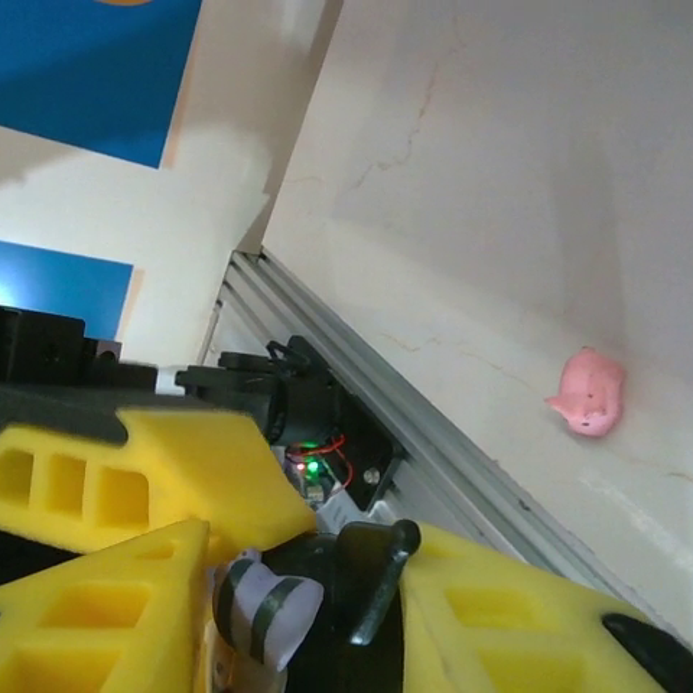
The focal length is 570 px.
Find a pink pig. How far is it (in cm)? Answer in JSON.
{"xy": [589, 400], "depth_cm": 30.1}
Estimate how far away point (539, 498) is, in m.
0.35
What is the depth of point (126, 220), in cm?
68.3
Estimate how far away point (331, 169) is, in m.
0.59
